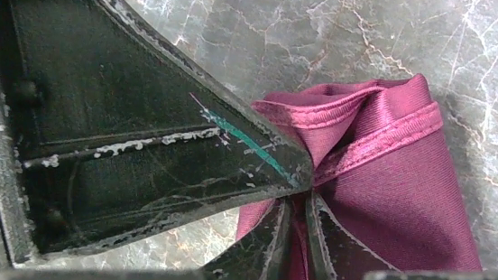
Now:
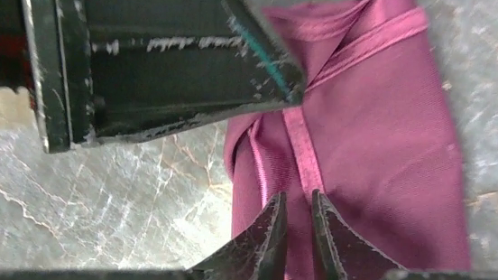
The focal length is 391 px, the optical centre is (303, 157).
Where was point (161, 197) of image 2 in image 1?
out of view
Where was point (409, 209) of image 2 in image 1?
out of view
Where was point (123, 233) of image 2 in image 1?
out of view
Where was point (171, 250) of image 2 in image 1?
out of view
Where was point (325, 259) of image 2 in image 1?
on the gripper
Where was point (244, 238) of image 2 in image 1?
on the gripper
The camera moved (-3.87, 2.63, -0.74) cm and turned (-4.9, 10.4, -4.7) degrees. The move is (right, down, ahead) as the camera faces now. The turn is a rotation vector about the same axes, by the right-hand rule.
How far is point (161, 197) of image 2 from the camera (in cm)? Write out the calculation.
Match in image 1: out of view, so can't triangulate
Depth ≈ 19.4 cm
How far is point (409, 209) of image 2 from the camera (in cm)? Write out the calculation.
Match in image 1: out of view, so can't triangulate
Depth ≈ 14.7 cm
